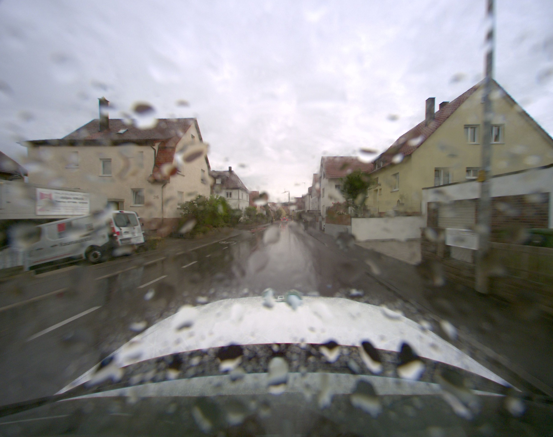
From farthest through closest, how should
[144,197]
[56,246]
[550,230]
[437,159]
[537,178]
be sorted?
[144,197], [437,159], [56,246], [537,178], [550,230]

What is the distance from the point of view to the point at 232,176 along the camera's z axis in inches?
1640

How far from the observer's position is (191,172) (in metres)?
19.5

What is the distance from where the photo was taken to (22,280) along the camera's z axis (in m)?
5.00

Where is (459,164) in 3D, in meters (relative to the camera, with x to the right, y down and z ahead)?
(11.73, -3.41, 13.57)

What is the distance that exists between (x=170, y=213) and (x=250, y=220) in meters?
22.3

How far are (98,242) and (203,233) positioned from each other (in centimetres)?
848

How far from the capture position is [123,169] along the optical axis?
50.4ft

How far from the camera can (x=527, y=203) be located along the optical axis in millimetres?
6843

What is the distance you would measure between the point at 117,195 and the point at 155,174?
10.8 ft

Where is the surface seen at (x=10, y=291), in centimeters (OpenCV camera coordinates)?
(-568, 154, 436)

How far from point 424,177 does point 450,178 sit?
181 cm

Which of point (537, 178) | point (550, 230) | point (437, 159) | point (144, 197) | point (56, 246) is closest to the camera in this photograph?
point (550, 230)

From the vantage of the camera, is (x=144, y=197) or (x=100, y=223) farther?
(x=144, y=197)

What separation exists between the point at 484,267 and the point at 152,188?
17808 mm

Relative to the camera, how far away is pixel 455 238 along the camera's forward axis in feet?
15.3

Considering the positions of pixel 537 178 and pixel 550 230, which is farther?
pixel 537 178

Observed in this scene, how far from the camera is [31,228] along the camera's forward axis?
310 inches

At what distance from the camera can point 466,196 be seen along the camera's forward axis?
9.13 metres

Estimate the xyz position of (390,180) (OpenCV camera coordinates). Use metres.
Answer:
(8.84, -2.90, 16.55)

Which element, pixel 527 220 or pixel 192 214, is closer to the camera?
pixel 527 220

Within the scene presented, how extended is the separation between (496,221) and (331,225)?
10019 mm

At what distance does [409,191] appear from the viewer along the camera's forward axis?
46.0 feet
